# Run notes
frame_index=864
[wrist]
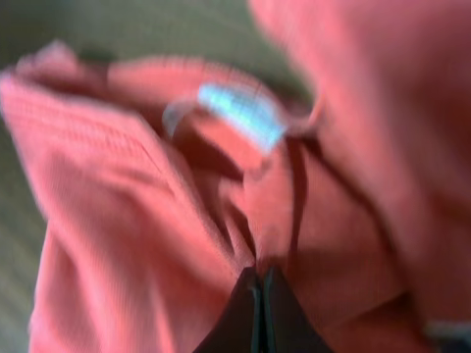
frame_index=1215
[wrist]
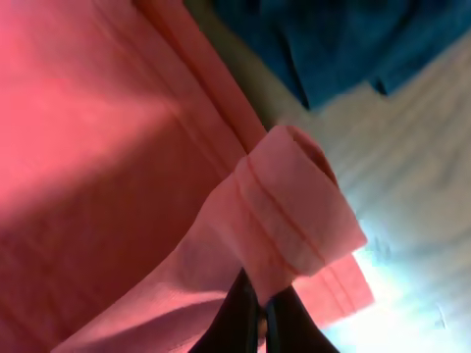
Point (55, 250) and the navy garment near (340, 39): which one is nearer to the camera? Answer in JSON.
{"answer": "navy garment near (340, 39)"}
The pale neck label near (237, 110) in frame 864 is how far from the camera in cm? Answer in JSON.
{"answer_cm": 13.1}
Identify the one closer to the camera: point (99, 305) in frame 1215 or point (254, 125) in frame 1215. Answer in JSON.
{"answer": "point (254, 125) in frame 1215"}
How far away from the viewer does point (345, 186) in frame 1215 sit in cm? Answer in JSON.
{"answer_cm": 16.8}
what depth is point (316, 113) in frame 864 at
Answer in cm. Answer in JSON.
{"answer_cm": 12.4}
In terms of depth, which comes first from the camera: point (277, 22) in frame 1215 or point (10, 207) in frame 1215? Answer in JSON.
{"answer": "point (277, 22) in frame 1215"}
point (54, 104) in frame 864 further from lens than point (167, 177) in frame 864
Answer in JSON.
{"answer": true}
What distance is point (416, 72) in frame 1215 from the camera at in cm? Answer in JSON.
{"answer_cm": 14.3}
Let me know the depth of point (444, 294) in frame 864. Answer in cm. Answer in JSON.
{"answer_cm": 9.9}
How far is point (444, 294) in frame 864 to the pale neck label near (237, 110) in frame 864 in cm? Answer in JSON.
{"answer_cm": 10.0}
